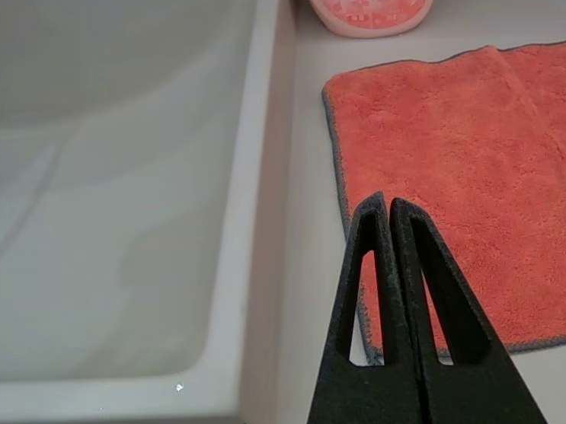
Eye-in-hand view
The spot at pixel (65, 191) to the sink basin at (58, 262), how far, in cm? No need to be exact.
7
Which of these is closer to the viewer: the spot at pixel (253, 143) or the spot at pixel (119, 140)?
spot at pixel (253, 143)
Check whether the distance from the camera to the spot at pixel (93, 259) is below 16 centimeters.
Nope.
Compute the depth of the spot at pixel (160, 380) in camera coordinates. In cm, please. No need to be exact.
20
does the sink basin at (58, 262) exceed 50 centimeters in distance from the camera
Nope.
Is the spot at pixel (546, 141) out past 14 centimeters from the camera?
Yep.
